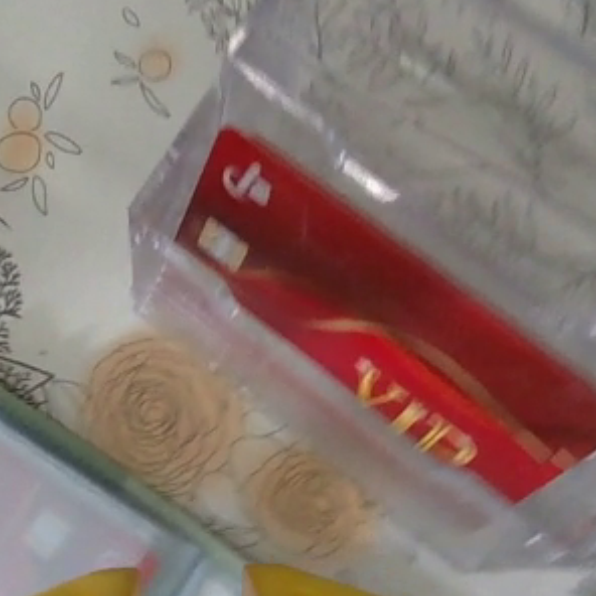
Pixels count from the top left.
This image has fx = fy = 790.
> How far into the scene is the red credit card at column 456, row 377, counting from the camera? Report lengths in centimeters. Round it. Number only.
15
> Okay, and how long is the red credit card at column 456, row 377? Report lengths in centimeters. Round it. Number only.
9
